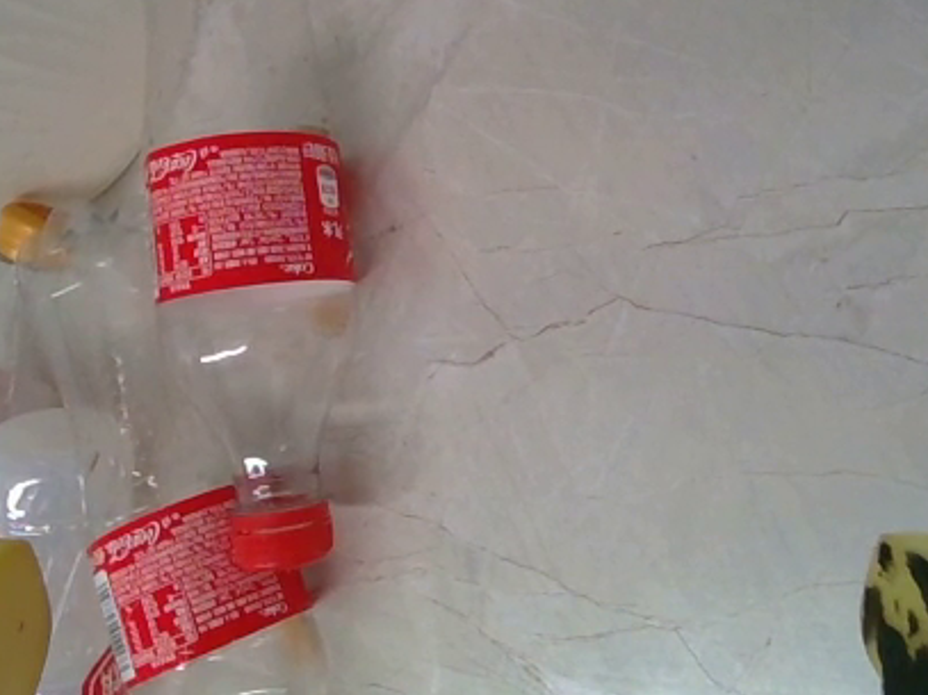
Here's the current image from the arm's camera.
Straight-line from the fingertips, is the red label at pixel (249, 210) further than 100 mm away? Answer: Yep
Is a 300 mm forward movement of the gripper going to undershoot the red cap at pixel (274, 538) with the fingertips? Answer: Nope
to line up with the red cap at pixel (274, 538), should the gripper go left or right? Answer: Left
